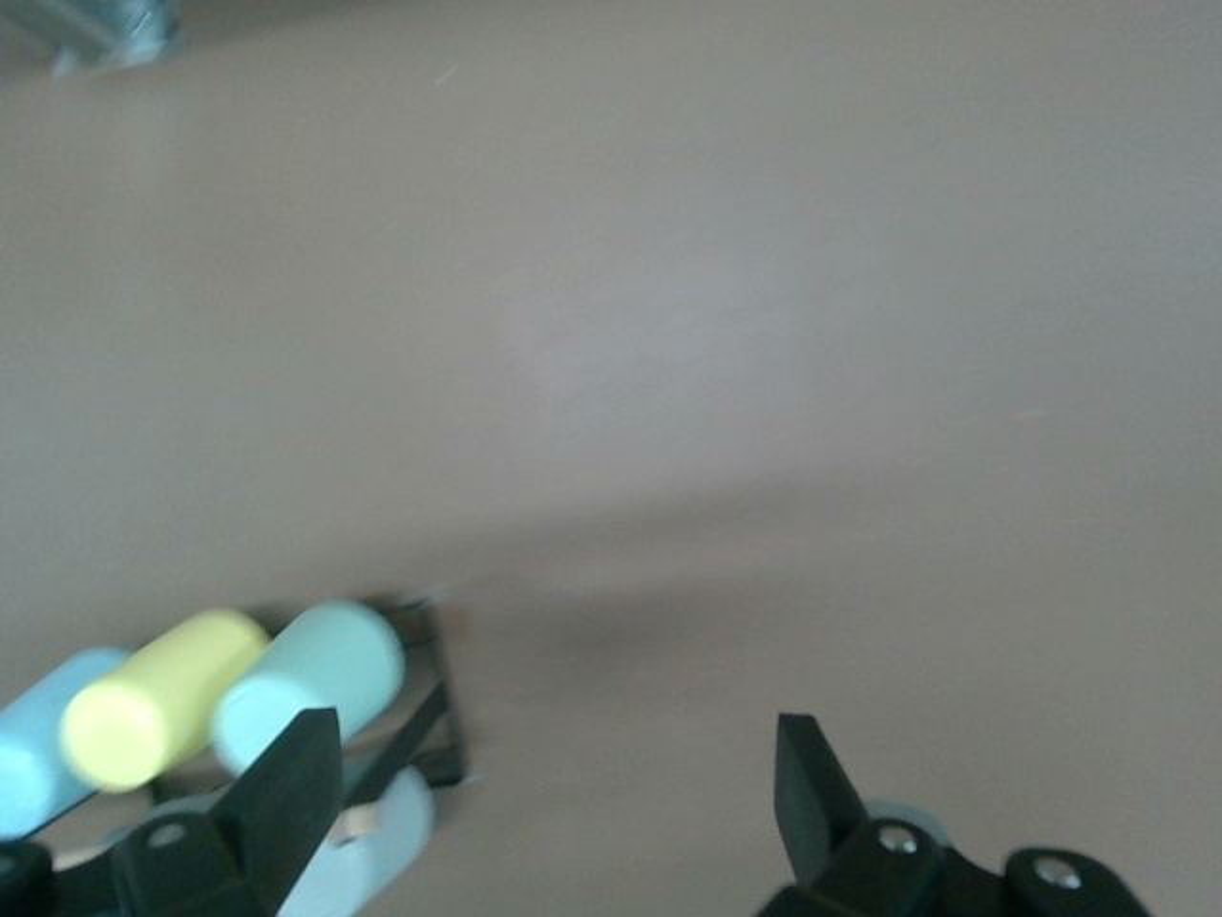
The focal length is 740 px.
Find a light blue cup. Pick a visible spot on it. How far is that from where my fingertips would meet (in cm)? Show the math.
Where the fingertips would meet: pixel (567, 730), depth ≈ 16.4 cm
Light blue cup: pixel (337, 658), depth ≈ 40.4 cm
Forward = object depth - fingertip depth = 40.4 - 16.4 = 24.0 cm
Right of the fingertips ≈ -14.2 cm
Down from the fingertips ≈ 4.8 cm
Distance = √(forward² + right² + down²) = √(24.0² + (-14.2)² + 4.8²) = 28.3 cm
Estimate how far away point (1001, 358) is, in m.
0.490
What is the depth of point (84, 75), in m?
0.506
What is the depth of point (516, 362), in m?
0.505
